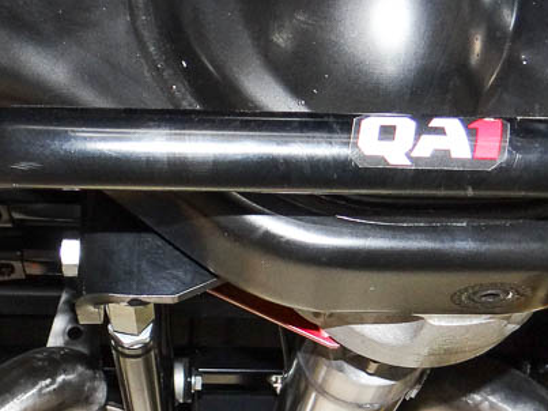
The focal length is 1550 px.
**Tell me how long the qa1 logo decal is, end to end.
Options: 294mm | 158mm | 46mm | 85mm**
85mm

